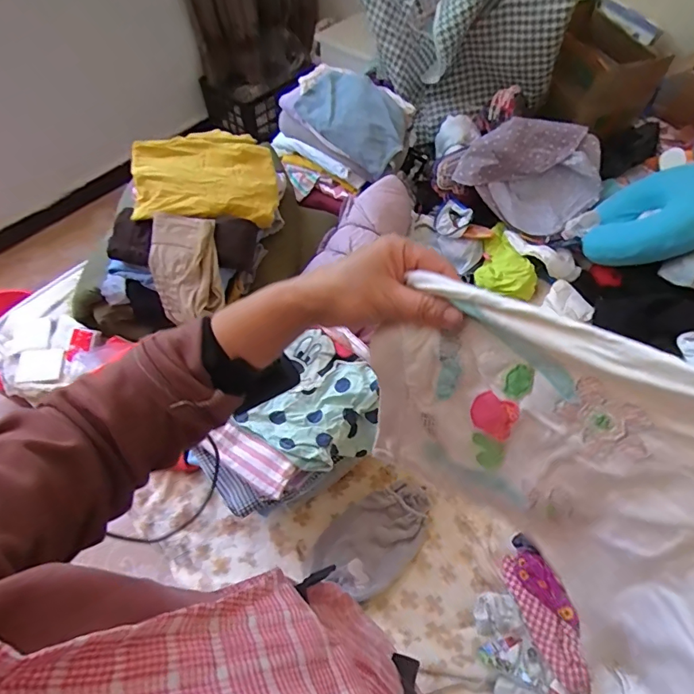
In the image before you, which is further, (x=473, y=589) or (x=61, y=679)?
(x=473, y=589)

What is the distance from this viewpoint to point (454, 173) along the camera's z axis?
1131 millimetres

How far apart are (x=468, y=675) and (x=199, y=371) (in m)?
0.674

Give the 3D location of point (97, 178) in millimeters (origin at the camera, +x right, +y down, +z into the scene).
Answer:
(-948, -642, 1747)

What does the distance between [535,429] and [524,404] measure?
2.3 centimetres

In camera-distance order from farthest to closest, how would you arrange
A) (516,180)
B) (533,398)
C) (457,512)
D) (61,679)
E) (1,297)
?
(1,297), (516,180), (457,512), (533,398), (61,679)

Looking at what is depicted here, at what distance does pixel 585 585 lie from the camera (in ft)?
1.359

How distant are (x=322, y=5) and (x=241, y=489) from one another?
2.500 meters

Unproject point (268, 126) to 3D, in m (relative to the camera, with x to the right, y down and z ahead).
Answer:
(-0.342, -0.963, 2.002)

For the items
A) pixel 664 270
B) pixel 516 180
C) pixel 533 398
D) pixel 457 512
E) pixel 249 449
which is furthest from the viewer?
pixel 516 180

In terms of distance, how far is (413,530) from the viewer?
0.817m

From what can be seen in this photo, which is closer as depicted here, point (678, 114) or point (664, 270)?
point (664, 270)

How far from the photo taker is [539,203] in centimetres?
119.1

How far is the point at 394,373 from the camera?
38.3cm

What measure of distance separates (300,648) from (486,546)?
24.64 inches

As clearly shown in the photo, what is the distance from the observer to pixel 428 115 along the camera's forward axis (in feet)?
4.362

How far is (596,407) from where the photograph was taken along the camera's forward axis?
11.68 inches

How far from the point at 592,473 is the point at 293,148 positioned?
1151 mm

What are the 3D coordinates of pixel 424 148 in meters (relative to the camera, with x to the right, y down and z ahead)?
(0.228, -0.582, 1.346)

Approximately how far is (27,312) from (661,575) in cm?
121.2

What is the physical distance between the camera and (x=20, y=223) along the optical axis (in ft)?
5.415

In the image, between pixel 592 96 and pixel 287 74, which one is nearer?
pixel 592 96

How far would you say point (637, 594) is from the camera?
0.353 meters
